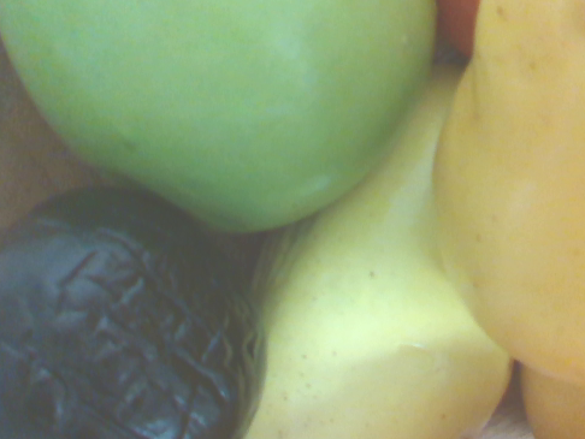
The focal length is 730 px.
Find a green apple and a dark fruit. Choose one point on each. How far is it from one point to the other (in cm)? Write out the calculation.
Green apple: pixel (220, 82), depth ≈ 13.2 cm
Dark fruit: pixel (101, 371), depth ≈ 12.9 cm
Gap in the image plane ≈ 5.6 cm
Depth gap = 13.2 - 12.9 = 0.3 cm
Distance = √(gap in the image plane² + depth gap²) = √(5.6² + 0.3²) = 5.6 cm
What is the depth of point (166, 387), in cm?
13.4
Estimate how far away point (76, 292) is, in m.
0.131
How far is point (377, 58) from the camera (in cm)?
14.0
